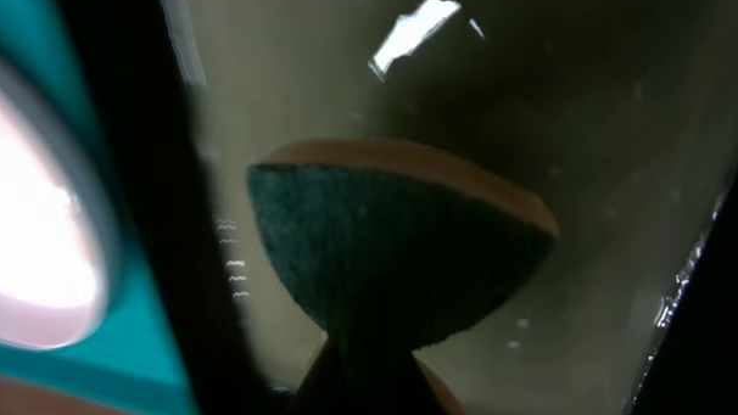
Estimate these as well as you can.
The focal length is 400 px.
Estimate the real-world distance between the surface at (515, 71) and the surface at (273, 111). Use cm. Number only.

8.1

Depth estimate for the surface at (480, 59), please. Use cm. Number only.

11.5

Estimate the extra distance from the camera to the surface at (457, 362) compared with the surface at (273, 111). Use cm. Number only.

3.5

Distance of the surface at (515, 71) from the lens? Use cm. Number only.

11.4

Order the surface at (611, 33) and the surface at (602, 248) by distance to the camera: which is closest?

surface at (611, 33)

